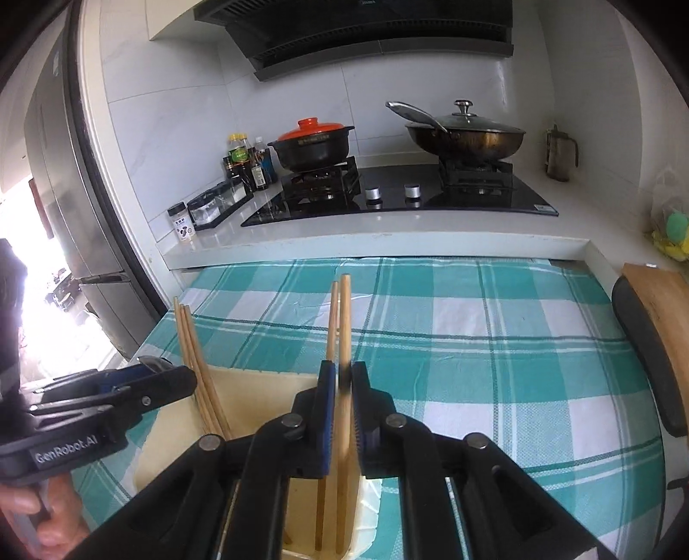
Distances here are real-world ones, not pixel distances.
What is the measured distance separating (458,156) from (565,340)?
17.77 inches

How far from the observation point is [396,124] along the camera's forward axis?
77.3cm

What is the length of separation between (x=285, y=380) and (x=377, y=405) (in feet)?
0.316

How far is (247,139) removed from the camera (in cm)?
90.0

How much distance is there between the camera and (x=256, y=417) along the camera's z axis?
0.170 m

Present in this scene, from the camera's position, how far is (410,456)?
63 mm

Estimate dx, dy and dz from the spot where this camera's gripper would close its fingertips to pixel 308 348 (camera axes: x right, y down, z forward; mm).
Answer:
(-43, 32, 222)

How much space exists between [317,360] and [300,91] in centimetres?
94.6

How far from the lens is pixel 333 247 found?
1.596ft

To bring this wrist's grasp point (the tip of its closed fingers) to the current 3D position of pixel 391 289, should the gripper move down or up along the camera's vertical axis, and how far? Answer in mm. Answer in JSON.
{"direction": "up", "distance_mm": 49}

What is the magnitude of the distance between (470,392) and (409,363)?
82 millimetres

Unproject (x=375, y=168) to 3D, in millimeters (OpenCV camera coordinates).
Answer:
(123, -443, 823)

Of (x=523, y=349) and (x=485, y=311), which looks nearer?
(x=523, y=349)

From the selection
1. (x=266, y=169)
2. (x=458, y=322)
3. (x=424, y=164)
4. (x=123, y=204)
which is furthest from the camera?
(x=266, y=169)

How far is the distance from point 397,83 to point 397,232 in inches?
26.33

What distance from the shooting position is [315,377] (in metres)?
0.170

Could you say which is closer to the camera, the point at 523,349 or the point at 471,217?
the point at 523,349

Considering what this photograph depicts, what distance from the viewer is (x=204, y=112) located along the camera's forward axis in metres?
0.689

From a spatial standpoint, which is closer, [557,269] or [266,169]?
[557,269]

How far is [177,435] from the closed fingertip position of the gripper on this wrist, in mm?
150

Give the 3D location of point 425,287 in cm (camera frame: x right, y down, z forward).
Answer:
(13.3, -1.5, 39.6)

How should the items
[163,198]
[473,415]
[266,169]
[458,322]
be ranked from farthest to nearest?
[266,169]
[163,198]
[458,322]
[473,415]

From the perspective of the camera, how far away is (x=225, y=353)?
371 millimetres

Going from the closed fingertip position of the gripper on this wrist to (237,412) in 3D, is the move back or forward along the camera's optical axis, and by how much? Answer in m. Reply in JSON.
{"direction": "forward", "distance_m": 0.045}

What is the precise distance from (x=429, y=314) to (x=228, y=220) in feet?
2.043

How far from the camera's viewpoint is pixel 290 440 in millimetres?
71

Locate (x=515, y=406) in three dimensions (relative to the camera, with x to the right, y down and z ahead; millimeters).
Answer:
(189, 117, 222)
